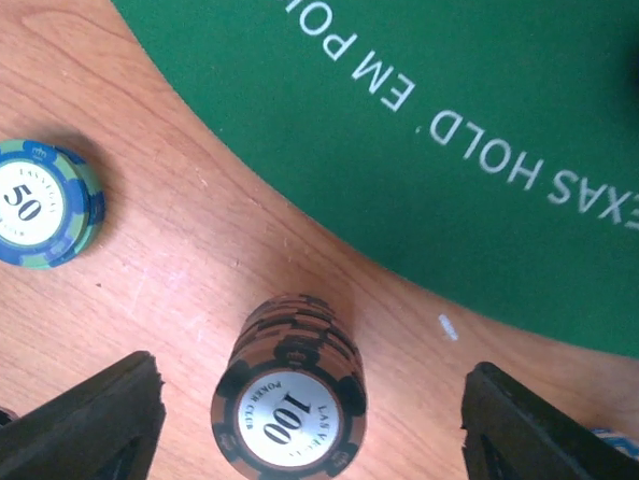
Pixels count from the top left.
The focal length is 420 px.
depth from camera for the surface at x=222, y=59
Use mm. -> I'd say 133 mm.
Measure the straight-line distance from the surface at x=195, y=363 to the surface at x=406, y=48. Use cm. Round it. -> approx 13 cm
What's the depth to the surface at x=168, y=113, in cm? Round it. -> The camera is 14 cm from the surface at x=168, y=113.
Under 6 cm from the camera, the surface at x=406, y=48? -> Nope
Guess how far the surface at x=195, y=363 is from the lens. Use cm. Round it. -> 15 cm from the camera.
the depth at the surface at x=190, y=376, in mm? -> Somewhere near 149 mm.
